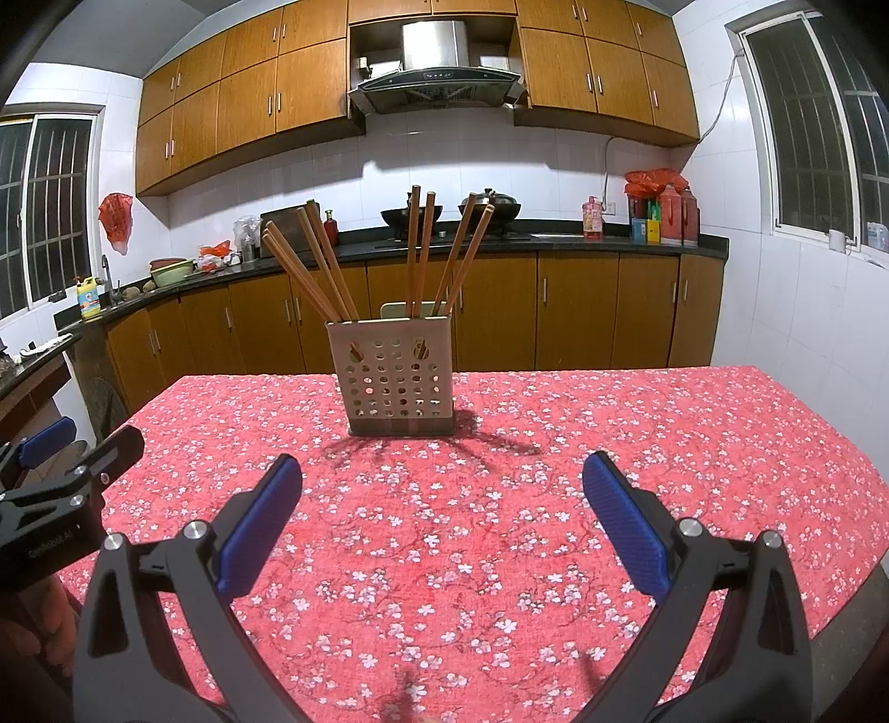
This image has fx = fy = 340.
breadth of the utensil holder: 0.125 metres
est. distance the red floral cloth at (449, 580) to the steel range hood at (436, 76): 1.782 metres
